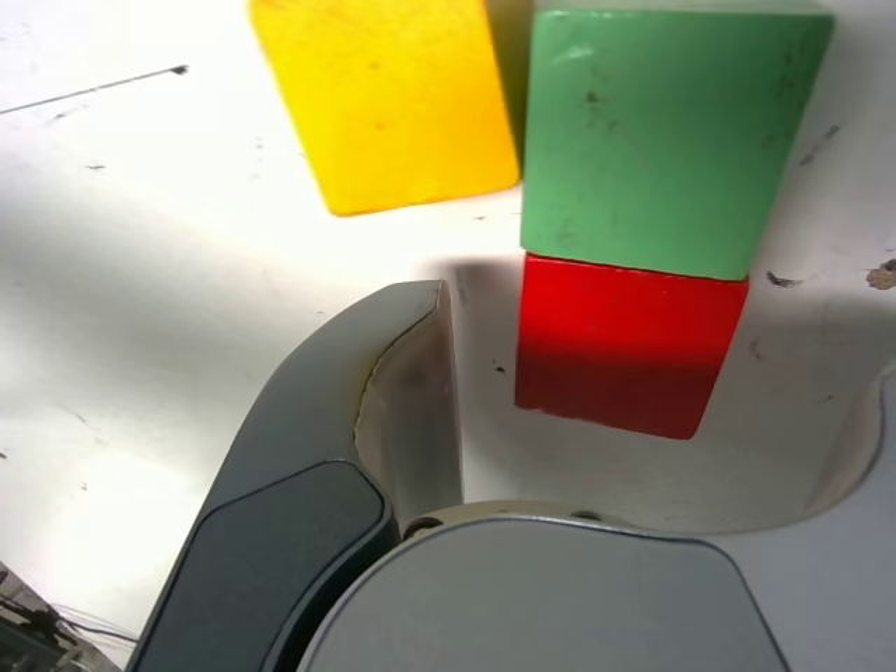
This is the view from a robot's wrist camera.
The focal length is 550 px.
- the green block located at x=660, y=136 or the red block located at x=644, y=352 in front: The green block.
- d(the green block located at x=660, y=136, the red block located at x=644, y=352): 41 mm.
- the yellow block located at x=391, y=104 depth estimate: 93 mm.
